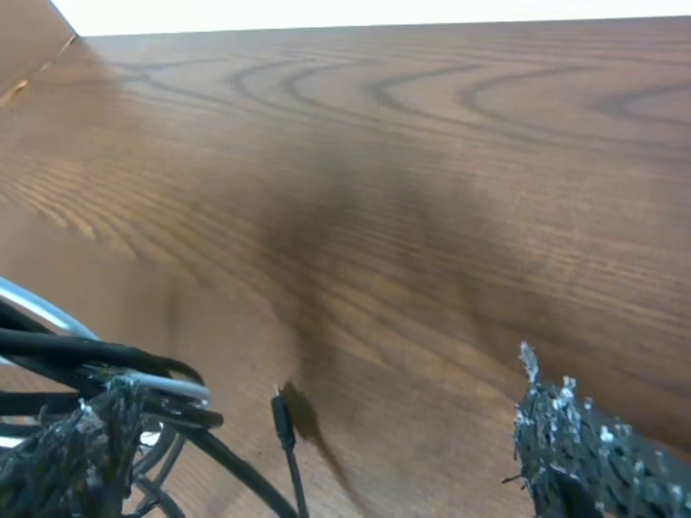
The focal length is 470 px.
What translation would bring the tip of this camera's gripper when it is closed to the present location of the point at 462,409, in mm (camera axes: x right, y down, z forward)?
(70, 49, 167)

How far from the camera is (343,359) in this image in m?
0.300

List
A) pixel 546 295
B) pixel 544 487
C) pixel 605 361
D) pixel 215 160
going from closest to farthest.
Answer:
pixel 544 487
pixel 605 361
pixel 546 295
pixel 215 160

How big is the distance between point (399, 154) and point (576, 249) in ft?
0.518

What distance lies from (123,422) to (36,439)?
0.026 m

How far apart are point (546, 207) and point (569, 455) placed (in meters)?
0.260

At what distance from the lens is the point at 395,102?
42.8cm

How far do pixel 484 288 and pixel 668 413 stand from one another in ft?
0.360

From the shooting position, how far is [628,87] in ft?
1.157

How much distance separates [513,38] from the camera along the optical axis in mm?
427

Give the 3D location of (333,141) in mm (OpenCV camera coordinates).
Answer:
(-12, -107, 426)

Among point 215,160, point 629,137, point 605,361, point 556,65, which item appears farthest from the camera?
point 215,160

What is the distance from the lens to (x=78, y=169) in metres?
0.556

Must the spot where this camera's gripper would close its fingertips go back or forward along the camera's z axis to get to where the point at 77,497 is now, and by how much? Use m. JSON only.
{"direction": "back", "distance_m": 0.017}

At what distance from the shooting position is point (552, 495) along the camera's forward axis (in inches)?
3.53

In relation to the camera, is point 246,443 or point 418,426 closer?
point 418,426

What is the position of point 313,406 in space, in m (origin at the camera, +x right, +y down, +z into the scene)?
(-0.021, 0.091, 0.289)

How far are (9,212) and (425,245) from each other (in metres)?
0.527

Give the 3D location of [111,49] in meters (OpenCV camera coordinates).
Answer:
(-0.389, -0.348, 0.746)

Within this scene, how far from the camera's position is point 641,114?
0.335 m

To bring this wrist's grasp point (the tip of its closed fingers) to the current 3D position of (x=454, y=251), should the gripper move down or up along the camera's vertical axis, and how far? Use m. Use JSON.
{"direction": "up", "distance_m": 0.040}

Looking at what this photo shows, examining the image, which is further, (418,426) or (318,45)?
(318,45)

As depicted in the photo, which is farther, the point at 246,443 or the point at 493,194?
the point at 493,194

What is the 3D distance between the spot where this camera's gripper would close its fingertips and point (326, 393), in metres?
0.202

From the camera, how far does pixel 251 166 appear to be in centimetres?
44.4

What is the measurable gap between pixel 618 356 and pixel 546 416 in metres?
0.193

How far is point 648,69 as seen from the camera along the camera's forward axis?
356mm
